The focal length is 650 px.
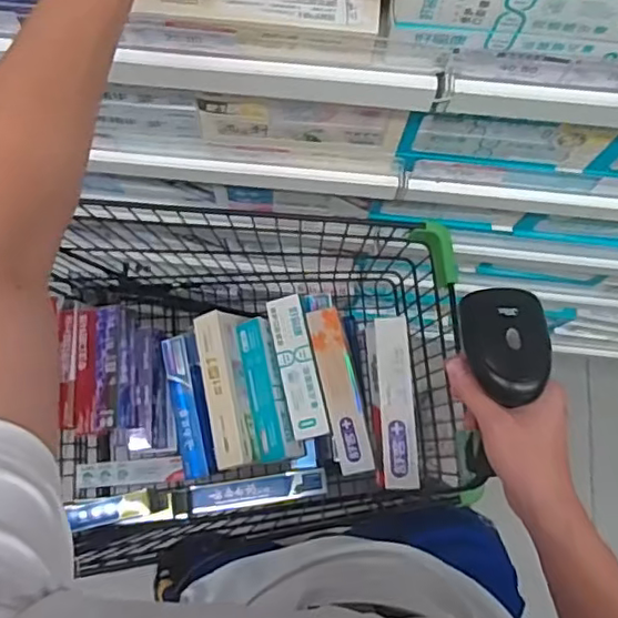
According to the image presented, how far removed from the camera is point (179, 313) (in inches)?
44.95

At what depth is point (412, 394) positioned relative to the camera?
0.90 metres

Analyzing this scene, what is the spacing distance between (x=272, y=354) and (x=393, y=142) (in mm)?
377

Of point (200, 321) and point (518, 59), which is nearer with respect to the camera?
point (518, 59)

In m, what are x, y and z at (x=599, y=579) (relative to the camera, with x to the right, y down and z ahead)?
(0.198, 0.185, 0.464)

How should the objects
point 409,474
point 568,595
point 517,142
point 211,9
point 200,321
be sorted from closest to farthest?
point 568,595 < point 211,9 < point 517,142 < point 409,474 < point 200,321

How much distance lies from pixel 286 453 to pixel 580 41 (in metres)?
0.64

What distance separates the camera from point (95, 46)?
15.99 inches

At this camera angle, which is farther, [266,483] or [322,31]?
[266,483]

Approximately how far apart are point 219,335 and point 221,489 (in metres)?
0.25

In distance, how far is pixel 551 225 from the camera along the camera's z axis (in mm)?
952

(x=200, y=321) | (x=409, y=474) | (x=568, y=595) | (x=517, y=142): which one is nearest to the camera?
(x=568, y=595)

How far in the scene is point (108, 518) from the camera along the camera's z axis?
0.92 meters

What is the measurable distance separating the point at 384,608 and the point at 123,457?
2.232 ft

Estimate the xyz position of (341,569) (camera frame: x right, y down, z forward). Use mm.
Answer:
(26, 217, 554)

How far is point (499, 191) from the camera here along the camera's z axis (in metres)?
0.81

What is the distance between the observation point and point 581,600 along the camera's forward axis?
467 mm

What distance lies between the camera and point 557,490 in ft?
1.58

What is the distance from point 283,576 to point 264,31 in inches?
18.38

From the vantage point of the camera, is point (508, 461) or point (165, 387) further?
point (165, 387)

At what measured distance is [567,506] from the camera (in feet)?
1.57

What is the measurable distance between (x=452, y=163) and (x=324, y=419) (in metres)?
0.39

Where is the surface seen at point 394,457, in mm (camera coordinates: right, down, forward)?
(114, 200, 891)
